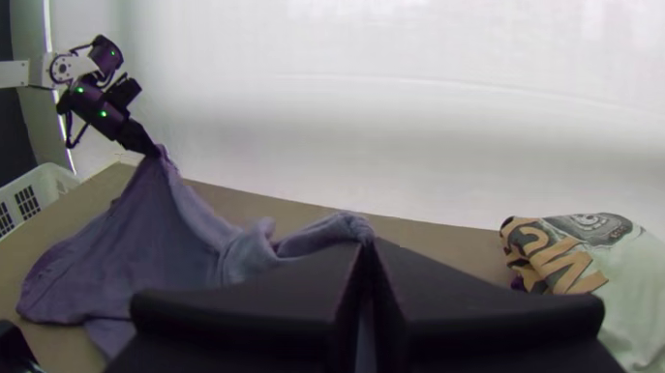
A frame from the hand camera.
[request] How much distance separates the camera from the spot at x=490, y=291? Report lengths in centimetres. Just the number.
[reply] 5.1
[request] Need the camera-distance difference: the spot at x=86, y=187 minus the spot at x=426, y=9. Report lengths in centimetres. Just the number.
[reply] 22.6
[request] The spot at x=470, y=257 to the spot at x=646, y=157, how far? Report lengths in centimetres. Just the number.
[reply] 37.6
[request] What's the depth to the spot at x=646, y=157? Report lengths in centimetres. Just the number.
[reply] 37.8
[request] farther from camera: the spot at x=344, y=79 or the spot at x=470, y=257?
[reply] spot at x=344, y=79
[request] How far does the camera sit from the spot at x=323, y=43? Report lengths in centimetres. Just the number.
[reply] 48.6
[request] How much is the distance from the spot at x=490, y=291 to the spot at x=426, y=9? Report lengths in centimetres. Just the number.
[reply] 46.2
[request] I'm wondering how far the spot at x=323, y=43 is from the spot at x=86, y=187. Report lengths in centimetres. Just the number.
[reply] 64.2
